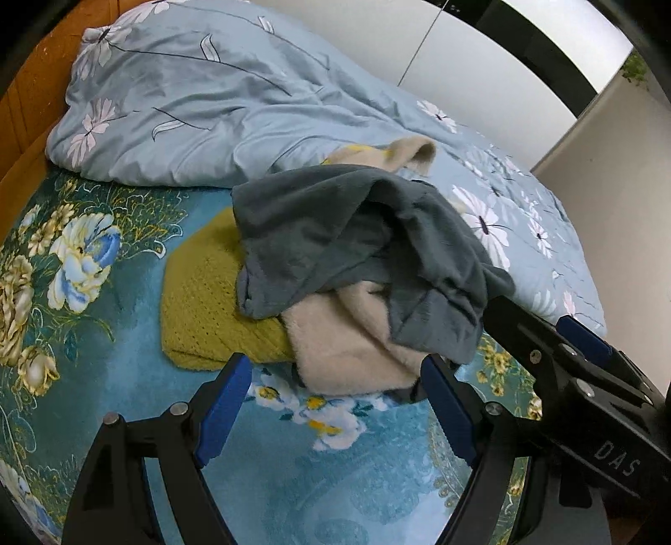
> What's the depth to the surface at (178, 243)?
34.8 centimeters
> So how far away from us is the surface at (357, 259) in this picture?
28.7 centimeters
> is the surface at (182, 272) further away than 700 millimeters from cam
No
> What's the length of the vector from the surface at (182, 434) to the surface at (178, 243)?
36.5 centimeters
